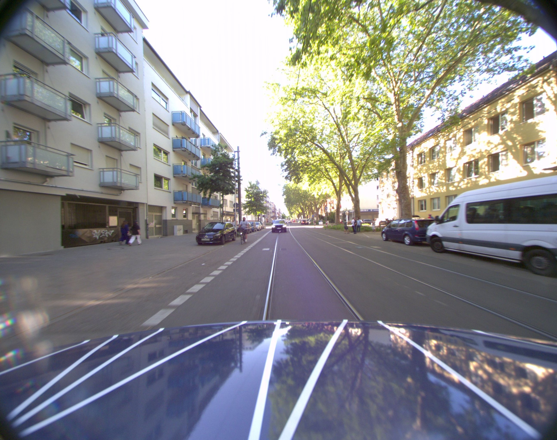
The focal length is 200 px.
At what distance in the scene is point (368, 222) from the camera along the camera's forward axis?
53.5 meters

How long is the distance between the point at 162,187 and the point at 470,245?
22.1m

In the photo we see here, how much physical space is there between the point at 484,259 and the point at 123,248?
57.0 feet

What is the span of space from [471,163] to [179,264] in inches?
1176

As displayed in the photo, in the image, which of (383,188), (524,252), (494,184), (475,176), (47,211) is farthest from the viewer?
(383,188)

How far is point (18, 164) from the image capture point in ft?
26.0

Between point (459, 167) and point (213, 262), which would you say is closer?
point (213, 262)

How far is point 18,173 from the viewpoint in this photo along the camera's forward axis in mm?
8497

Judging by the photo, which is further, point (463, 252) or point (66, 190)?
point (66, 190)

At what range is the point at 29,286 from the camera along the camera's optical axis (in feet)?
17.0

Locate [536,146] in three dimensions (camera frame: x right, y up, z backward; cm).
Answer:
(2089, 614, -1590)

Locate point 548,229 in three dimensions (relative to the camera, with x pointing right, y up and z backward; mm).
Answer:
(6809, -185, -4944)

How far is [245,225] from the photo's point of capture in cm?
1423

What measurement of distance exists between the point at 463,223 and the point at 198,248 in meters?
13.1

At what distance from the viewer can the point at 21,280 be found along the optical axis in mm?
5674

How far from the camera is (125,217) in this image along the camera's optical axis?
16288 millimetres

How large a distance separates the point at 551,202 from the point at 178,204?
955 inches

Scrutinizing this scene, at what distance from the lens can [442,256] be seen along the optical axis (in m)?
8.61

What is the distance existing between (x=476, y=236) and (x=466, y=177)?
853 inches

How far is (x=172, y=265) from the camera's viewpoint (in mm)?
7642

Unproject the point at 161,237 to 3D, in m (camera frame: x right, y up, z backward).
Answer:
(-11.47, -1.47, -18.95)

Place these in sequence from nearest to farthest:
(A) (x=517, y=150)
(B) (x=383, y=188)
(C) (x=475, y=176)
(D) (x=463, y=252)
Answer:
1. (D) (x=463, y=252)
2. (A) (x=517, y=150)
3. (C) (x=475, y=176)
4. (B) (x=383, y=188)

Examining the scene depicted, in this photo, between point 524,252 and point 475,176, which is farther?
point 475,176
